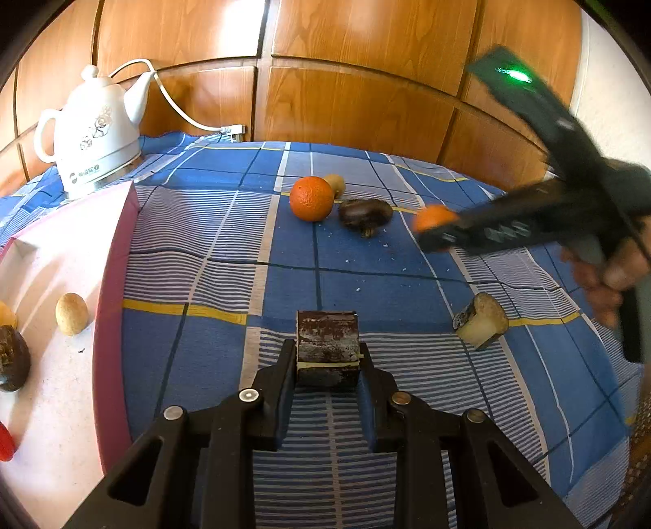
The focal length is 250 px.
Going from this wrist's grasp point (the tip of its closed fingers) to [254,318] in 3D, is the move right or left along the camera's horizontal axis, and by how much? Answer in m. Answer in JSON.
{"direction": "left", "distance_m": 0.038}

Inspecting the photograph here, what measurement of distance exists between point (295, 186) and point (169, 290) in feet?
0.42

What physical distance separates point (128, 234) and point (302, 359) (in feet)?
0.54

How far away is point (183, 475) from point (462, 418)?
8.4 centimetres

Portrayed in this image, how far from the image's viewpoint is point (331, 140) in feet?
1.38

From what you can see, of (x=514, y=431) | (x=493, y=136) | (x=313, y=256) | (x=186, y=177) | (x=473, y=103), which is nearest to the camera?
(x=514, y=431)

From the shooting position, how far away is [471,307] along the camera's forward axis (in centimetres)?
13.9

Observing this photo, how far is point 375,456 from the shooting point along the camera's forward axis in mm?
89

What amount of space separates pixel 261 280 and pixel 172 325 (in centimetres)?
6.2

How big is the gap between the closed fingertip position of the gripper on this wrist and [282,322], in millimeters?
26

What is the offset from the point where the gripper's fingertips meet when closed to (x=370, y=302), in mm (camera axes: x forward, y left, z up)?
(27, -31, 22)

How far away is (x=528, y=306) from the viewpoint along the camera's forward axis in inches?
7.20

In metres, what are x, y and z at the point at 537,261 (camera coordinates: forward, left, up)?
(0.257, -0.304, 0.031)

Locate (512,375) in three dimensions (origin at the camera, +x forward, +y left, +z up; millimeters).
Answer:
(127, -130, -63)

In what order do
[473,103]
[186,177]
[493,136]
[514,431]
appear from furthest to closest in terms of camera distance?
[493,136]
[473,103]
[186,177]
[514,431]

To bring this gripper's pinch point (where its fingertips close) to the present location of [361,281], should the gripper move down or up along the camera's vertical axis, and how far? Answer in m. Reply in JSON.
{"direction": "up", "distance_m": 0.036}

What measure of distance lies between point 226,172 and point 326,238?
6.50 inches

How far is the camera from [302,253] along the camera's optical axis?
0.18 m

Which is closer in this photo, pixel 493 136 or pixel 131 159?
pixel 131 159

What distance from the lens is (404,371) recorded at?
12.5cm

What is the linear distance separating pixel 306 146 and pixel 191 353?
14.63 inches

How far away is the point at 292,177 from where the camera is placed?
0.27 metres

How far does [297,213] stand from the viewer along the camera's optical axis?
203 millimetres

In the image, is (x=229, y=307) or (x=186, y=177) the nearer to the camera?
(x=229, y=307)

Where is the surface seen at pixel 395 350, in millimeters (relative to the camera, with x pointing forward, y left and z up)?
(134, -41, -38)

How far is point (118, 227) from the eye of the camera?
0.12 metres
